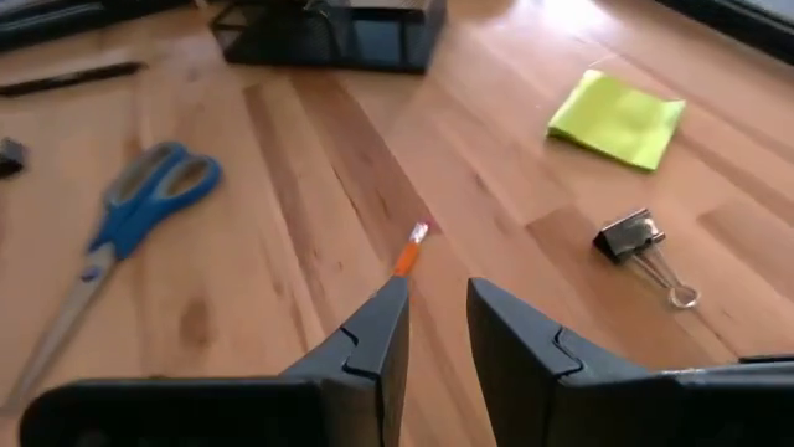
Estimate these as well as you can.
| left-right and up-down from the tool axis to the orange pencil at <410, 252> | left: 0.8 cm, then down: 4.5 cm |
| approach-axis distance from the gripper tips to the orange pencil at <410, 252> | 12.4 cm |
